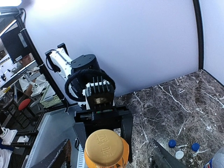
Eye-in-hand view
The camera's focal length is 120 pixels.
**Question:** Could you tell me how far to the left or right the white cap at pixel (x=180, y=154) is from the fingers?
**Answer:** right 25.6 centimeters

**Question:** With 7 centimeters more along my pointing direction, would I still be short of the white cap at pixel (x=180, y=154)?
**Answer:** yes

